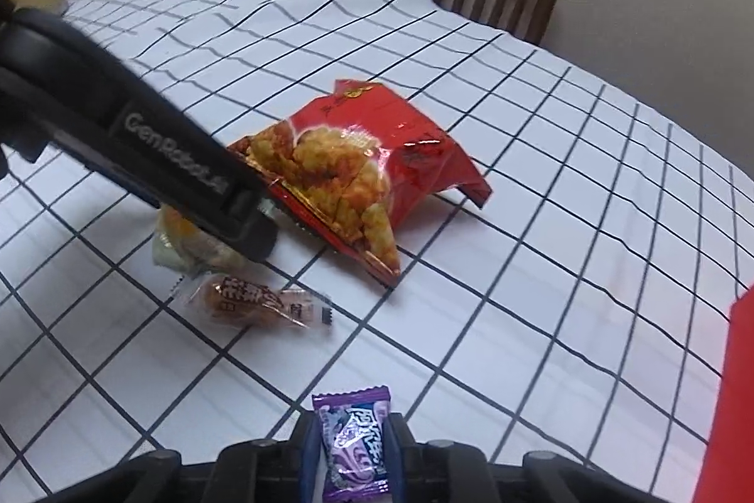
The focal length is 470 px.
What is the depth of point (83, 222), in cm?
22.4
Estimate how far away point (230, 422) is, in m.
0.174
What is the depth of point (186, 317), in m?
0.198
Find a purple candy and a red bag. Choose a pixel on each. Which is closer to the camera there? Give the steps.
Purple candy: at (353, 417), depth ≈ 14.5 cm
Red bag: at (356, 157), depth ≈ 18.2 cm
Depths: 14.5 < 18.2
Answer: purple candy
